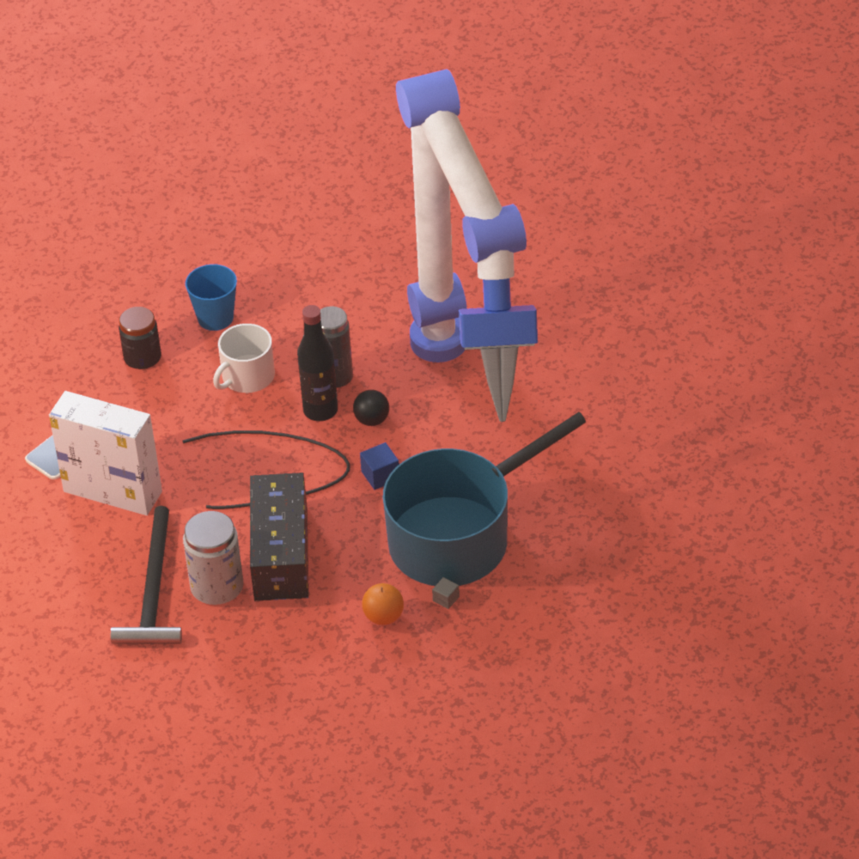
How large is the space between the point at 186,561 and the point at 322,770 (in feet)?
1.398

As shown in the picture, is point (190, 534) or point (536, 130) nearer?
point (190, 534)

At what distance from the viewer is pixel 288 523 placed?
472.7 centimetres

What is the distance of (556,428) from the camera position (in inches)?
188.09

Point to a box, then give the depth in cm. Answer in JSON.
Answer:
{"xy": [278, 537], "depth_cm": 470.7}

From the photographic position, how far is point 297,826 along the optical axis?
4421mm

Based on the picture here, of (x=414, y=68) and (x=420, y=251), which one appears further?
(x=414, y=68)

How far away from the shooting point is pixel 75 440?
4.794m

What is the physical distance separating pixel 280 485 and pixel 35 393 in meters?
0.541

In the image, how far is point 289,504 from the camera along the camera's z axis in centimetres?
475.5

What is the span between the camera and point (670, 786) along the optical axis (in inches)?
175.04

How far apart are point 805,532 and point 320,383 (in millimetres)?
839

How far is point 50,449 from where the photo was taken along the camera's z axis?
16.290 feet

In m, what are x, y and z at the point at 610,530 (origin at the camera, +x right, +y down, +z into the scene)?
(0.294, 0.164, 4.804)

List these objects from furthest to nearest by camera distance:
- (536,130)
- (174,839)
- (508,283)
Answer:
(536,130) > (508,283) > (174,839)

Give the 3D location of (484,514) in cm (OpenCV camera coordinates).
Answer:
(8.9, 14.0, 483.2)

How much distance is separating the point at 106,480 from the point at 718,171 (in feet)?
4.315

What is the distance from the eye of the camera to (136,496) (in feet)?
15.870
